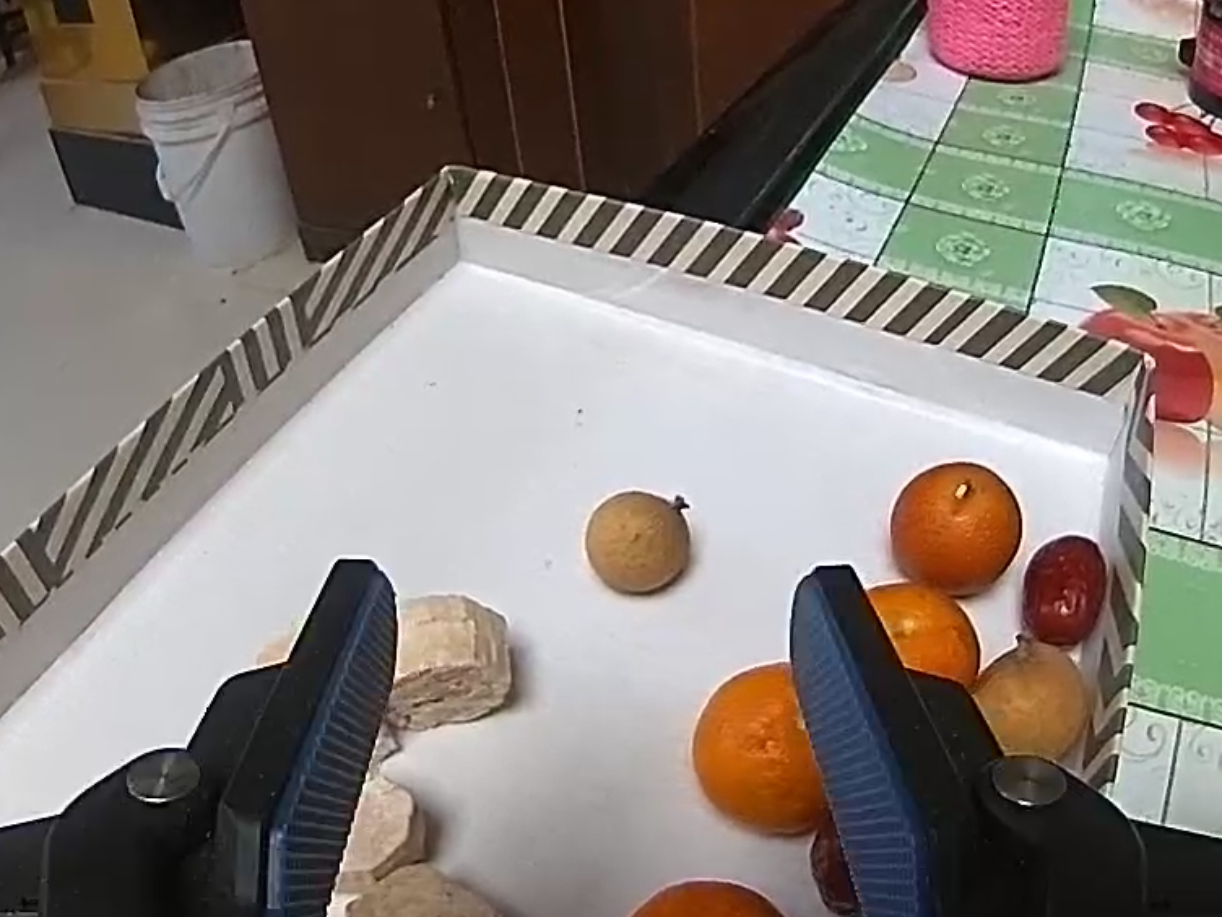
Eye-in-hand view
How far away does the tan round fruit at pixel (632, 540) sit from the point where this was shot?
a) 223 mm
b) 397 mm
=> a)
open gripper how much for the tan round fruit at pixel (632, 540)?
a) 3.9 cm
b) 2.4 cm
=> b)
